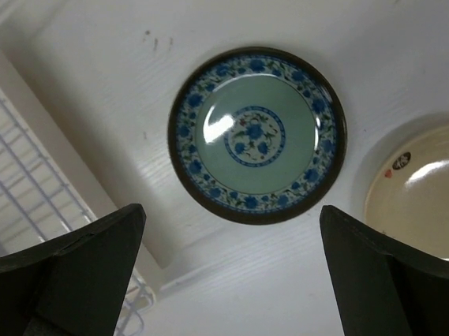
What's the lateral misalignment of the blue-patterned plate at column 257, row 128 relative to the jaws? right 1.8 centimeters
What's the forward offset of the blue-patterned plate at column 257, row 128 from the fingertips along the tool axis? roughly 12.2 centimeters
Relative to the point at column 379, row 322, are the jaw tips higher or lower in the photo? higher
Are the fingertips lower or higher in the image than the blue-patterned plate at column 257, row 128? lower
